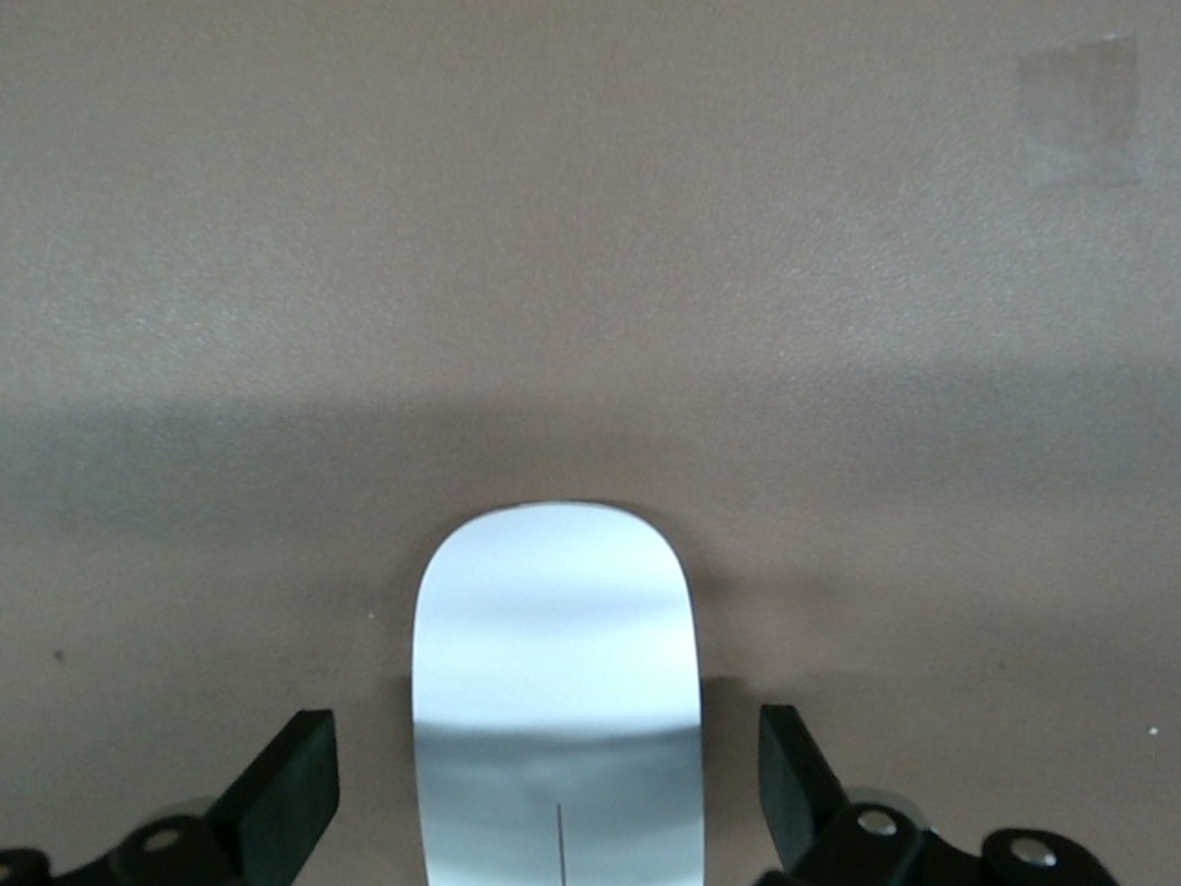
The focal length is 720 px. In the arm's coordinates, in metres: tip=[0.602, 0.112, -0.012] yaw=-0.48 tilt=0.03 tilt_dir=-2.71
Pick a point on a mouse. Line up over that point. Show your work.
Mouse: at (554, 683)
Where the gripper would land: (551, 721)
Offset right in the image ≈ 0.003 m
Offset up in the image ≈ 0.014 m
Image right, in the arm's axes = (cos(yaw), sin(yaw)) = (cos(-0.48), sin(-0.48)) = (0.887, -0.462)
Image up, in the arm's axes = (-sin(yaw), cos(yaw)) = (0.462, 0.887)
Move = offset right × image right + offset up × image up = 0.003 × (0.887, -0.462) + 0.014 × (0.462, 0.887) = (0.009, 0.011) m
New position = tip + move = (0.602, 0.112) + (0.009, 0.011) = (0.611, 0.123) m
Length of the move = √(0.009² + 0.011²) = 0.014 m
Lined up before moving (within 0.02 m)? 0.014 < 0.02, so yes
